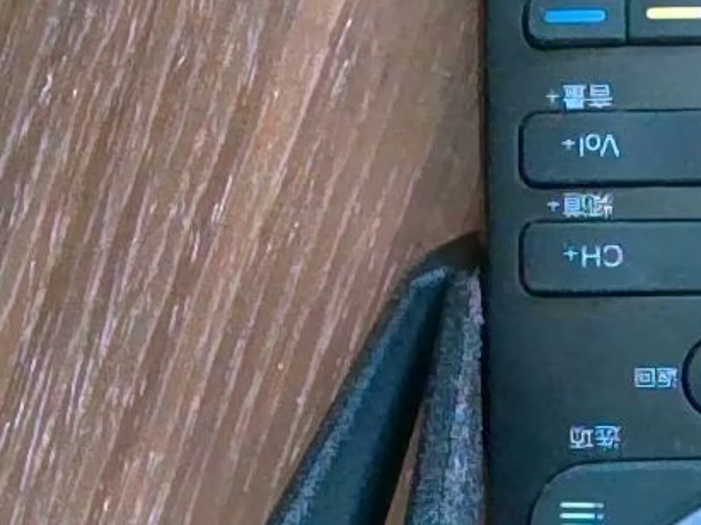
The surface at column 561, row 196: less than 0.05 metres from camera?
no
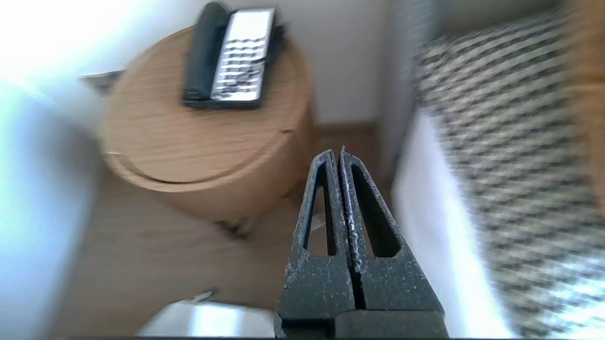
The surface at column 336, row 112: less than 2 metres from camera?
yes
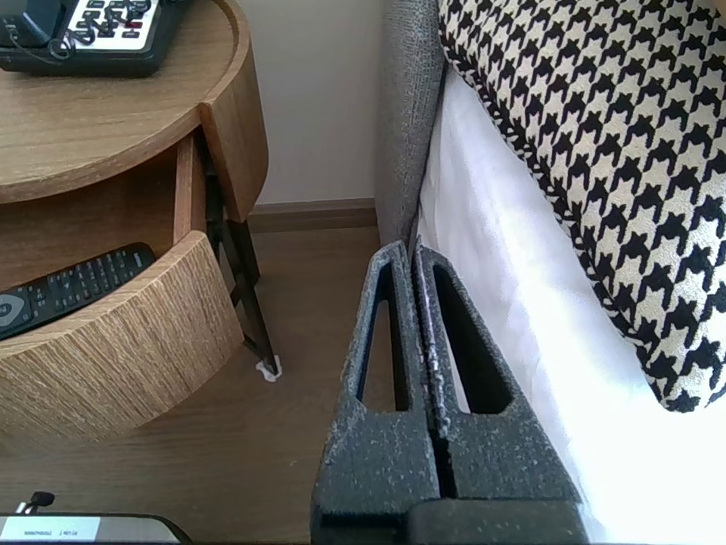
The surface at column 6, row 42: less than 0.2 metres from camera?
no
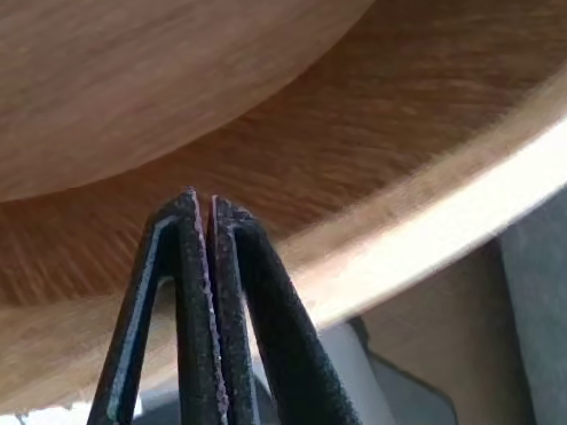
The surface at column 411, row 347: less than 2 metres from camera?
yes
